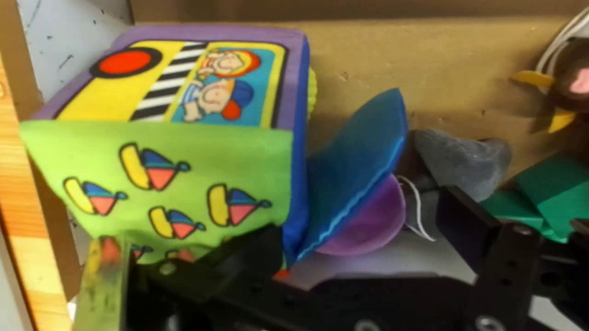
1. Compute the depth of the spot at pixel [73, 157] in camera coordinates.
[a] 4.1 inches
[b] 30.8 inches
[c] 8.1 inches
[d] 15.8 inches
[a] 4.1 inches
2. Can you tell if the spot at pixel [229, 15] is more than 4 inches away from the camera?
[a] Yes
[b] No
[a] Yes
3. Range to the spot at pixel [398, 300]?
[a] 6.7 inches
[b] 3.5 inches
[b] 3.5 inches
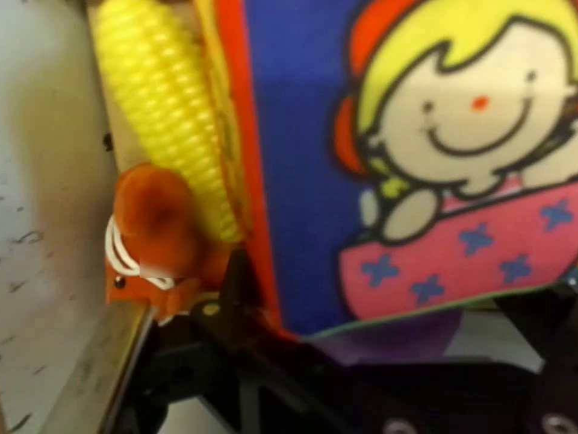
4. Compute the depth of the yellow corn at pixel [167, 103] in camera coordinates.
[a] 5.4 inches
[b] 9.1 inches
[a] 5.4 inches
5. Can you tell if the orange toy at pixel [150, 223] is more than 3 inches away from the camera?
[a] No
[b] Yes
[b] Yes
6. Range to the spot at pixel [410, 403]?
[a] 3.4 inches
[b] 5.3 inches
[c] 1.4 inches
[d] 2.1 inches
[a] 3.4 inches
